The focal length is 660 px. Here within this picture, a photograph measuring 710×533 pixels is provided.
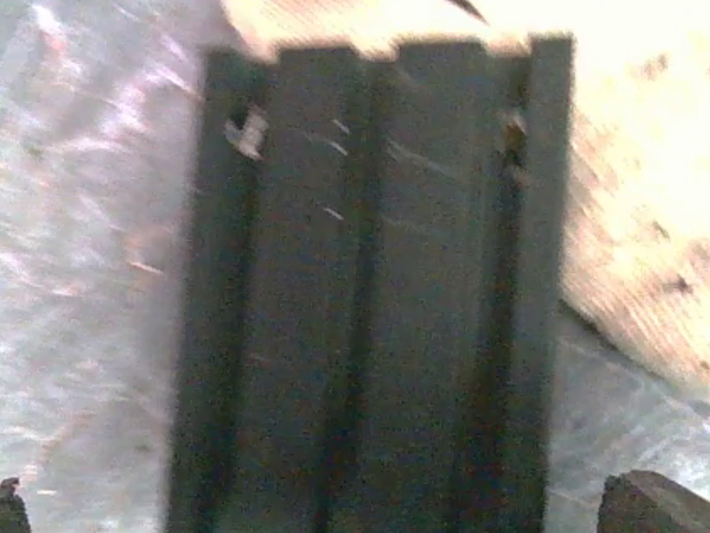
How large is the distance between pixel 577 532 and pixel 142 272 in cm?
9.4

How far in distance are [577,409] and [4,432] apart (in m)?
0.113

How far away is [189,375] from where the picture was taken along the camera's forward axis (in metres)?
0.102

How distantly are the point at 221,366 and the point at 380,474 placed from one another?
30mm

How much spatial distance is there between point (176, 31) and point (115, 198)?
0.121ft

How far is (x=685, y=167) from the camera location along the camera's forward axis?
0.111 meters

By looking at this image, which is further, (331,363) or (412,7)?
(412,7)

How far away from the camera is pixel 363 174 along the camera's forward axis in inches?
4.02

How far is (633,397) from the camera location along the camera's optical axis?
11.7 centimetres

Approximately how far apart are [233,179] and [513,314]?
0.049 m

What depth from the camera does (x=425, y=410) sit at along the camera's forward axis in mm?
95

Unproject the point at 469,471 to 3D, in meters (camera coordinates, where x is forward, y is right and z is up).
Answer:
(0.094, 0.016, -0.029)

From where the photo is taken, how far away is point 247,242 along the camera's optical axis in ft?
0.346

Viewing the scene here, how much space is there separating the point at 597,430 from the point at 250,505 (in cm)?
6.2

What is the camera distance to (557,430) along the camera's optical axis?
0.118 m

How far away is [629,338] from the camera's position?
114 mm

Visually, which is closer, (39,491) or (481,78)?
(481,78)

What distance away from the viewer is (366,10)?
123 mm

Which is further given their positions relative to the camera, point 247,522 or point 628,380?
point 628,380

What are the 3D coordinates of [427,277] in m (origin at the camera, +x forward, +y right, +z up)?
(0.097, 0.010, -0.002)

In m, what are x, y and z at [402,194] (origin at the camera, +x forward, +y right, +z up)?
(0.099, 0.007, 0.011)
